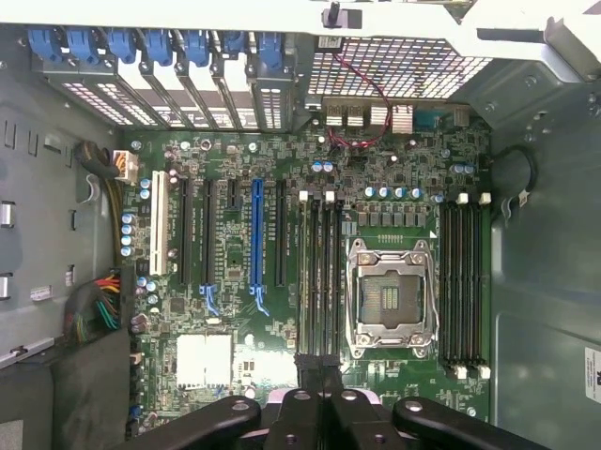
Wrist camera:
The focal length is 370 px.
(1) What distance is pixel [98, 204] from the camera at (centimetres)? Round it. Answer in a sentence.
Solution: Pixel [98, 204] lies at roughly 29 centimetres from the camera.
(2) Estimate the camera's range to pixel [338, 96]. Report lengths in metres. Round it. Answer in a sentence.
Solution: Pixel [338, 96] sits 0.29 metres from the camera.
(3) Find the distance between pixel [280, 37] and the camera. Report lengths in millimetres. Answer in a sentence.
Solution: Relative to the camera, pixel [280, 37] sits at a depth of 194 millimetres.
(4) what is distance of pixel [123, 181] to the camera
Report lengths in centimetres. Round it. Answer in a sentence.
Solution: From the viewpoint of this photo, pixel [123, 181] is 31 centimetres away.
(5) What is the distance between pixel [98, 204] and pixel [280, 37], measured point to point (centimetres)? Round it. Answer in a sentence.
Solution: The distance from pixel [98, 204] to pixel [280, 37] is 19 centimetres.
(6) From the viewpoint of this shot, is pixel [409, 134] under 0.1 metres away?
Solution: no
